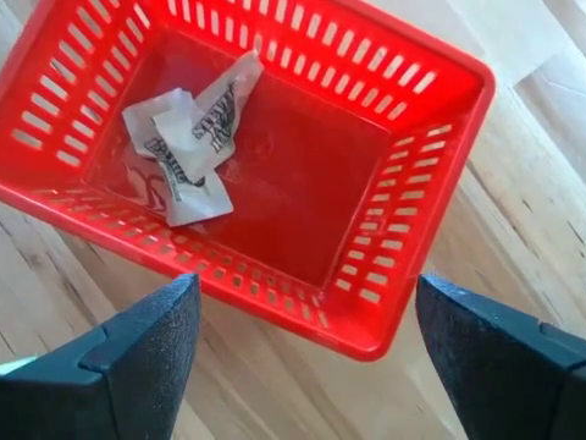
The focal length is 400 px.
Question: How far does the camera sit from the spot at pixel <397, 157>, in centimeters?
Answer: Roughly 18.3 cm from the viewpoint.

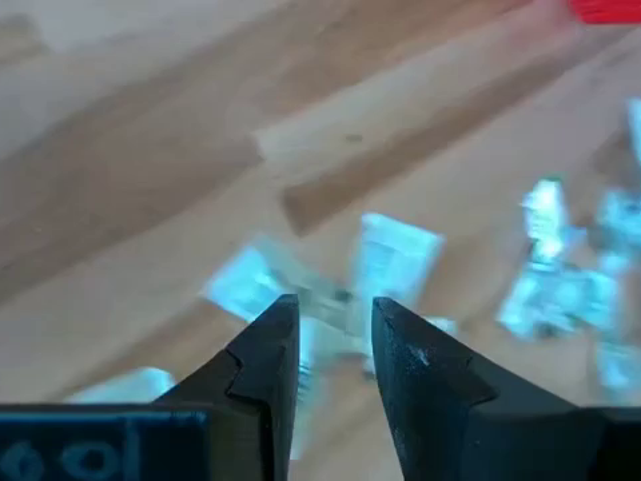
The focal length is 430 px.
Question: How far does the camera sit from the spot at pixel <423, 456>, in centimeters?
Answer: Roughly 7.4 cm from the viewpoint.

